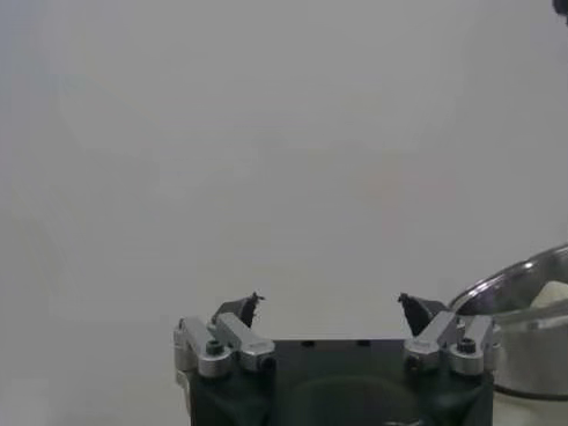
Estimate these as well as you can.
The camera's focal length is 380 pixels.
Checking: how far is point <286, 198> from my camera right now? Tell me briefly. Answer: Approximately 62.9cm.
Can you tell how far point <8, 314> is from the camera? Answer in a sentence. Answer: It's 62.5cm away.
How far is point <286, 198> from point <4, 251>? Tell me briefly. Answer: Looks like 45.3cm.
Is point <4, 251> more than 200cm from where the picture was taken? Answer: no
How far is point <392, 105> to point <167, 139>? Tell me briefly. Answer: Close to 37.9cm.
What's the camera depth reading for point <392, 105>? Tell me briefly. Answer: Approximately 63.8cm.
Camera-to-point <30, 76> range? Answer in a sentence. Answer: It's 62.4cm away.
